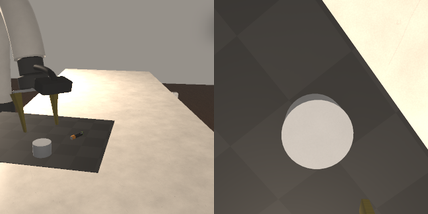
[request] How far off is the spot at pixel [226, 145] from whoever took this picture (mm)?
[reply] 158
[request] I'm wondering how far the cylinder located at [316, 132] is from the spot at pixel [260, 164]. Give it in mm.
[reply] 59
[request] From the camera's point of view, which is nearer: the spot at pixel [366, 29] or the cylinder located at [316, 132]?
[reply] cylinder located at [316, 132]
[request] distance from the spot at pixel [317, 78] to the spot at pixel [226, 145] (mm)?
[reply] 81
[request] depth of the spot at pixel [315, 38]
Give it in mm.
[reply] 150
